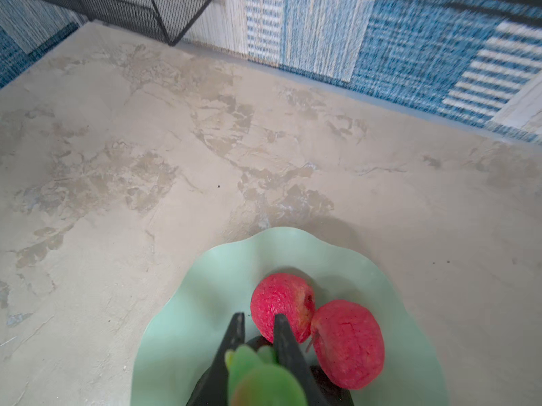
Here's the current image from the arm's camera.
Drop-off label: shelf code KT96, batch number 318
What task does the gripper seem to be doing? Moving toy-like produce at a bowl
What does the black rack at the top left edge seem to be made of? Metal wire
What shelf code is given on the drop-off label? KT96
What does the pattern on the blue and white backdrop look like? It has patches of blue and white with streaky lines and stripes.
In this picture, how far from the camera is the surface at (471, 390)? 216 millimetres
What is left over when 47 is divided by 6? The remainder is 5, because 6 times 7 is 42.
